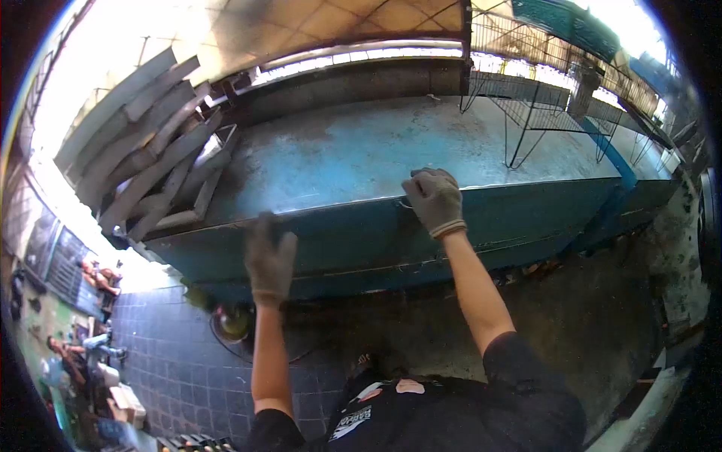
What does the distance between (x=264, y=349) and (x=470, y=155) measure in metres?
0.71

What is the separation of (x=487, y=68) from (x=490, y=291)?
5423 mm

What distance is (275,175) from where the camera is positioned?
0.64 m

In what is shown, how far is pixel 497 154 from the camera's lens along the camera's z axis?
1.935 feet

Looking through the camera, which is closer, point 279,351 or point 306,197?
point 279,351

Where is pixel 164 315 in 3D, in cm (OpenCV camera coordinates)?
(-217.9, 96.0, 178.4)

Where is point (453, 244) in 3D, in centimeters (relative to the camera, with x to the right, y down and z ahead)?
(18.6, 3.1, 44.2)

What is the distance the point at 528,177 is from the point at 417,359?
1202mm

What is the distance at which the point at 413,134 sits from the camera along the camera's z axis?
665 mm

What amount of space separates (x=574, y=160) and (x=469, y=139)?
455 millimetres

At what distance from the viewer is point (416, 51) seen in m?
0.83

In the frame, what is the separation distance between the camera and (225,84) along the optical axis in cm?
73.8

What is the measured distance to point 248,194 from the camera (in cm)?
60.9

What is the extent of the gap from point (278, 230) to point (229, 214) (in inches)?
9.75

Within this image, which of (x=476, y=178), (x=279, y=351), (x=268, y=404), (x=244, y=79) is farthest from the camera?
(x=244, y=79)

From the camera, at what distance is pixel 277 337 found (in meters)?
0.43

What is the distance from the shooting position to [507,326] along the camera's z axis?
0.34m

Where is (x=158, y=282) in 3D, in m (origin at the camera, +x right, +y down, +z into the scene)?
(-2.406, 0.627, 1.960)

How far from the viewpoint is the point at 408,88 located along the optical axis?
2.662 ft

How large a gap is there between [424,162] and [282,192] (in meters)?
0.39

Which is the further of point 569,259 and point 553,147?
point 569,259

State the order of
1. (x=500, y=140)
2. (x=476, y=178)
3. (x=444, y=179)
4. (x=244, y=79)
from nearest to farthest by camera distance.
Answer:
(x=444, y=179)
(x=476, y=178)
(x=500, y=140)
(x=244, y=79)

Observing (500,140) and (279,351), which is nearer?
(279,351)
